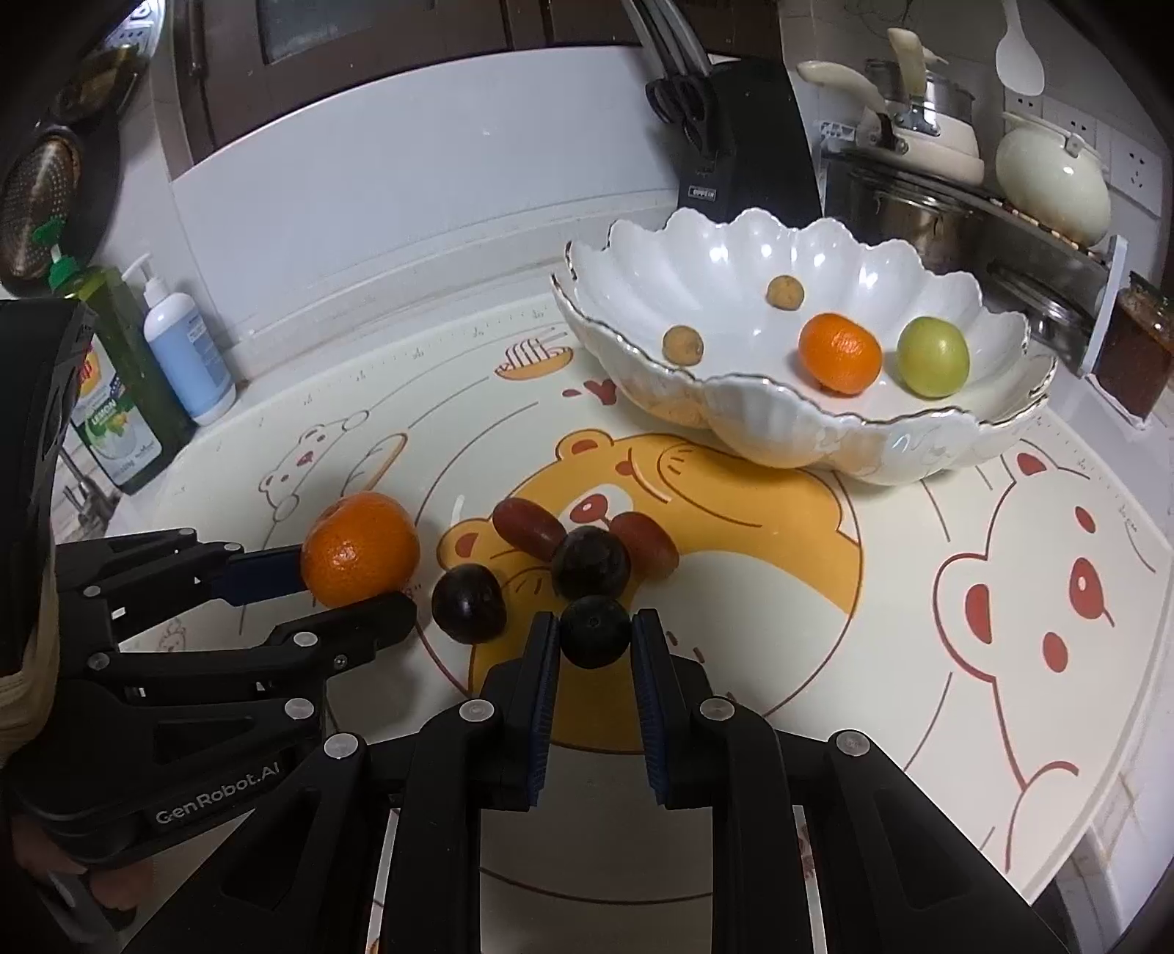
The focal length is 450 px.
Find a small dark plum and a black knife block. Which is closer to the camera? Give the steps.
Small dark plum: pixel (595, 632), depth ≈ 11.7 cm
Black knife block: pixel (742, 140), depth ≈ 30.0 cm
Compare the depths: 11.7 < 30.0
Closer: small dark plum
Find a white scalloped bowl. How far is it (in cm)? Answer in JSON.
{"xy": [808, 434], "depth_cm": 13.1}
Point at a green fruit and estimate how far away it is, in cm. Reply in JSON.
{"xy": [932, 357], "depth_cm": 18.5}
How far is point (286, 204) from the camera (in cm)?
28.2
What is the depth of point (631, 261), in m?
0.274
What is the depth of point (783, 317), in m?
0.283
